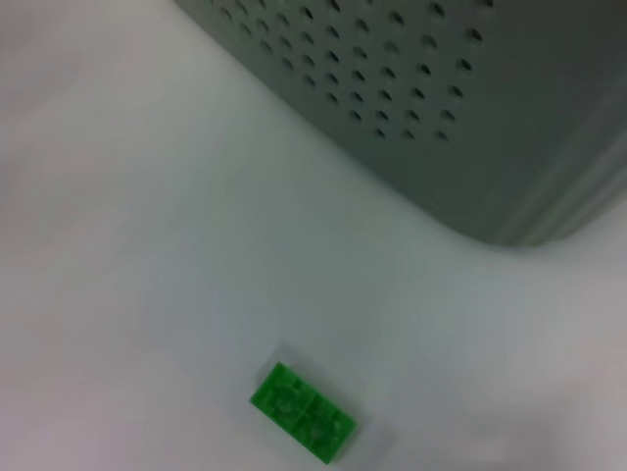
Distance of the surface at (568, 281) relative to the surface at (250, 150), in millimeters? 132 mm
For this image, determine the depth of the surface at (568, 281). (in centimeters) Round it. 22 cm
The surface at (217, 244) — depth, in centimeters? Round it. 23 cm
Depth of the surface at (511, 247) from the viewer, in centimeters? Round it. 21 cm
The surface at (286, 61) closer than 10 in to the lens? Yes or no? yes
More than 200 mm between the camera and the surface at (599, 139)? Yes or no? no
